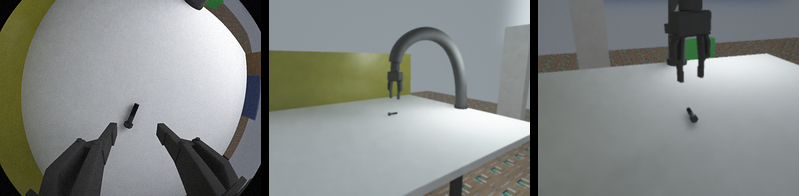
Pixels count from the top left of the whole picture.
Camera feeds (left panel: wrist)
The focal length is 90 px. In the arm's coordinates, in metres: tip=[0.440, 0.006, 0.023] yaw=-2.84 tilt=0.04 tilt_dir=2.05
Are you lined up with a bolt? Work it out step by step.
Bolt: pixel (131, 117)
Spot straight below the gripper: (133, 111)
Error right in the picture ≈ -0.005 m
Error up in the picture ≈ -0.013 m
Picture right, in the arm's axes = (cos(yaw), sin(yaw)) = (cos(-2.84), sin(-2.84)) = (-0.955, -0.297)
Picture up, in the arm's axes = (-sin(yaw), cos(yaw)) = (0.297, -0.955)
Move = error right × picture right + error up × picture up = -0.005 × (-0.955, -0.297) + (-0.013) × (0.297, -0.955) = (0.001, 0.014) m
New position = tip + move = (0.440, 0.006) + (0.001, 0.014) = (0.441, 0.020) m
Length of the move = √(0.001² + 0.014²) = 0.014 m
Lined up (within 0.02 m)? 0.014 < 0.02, so yes
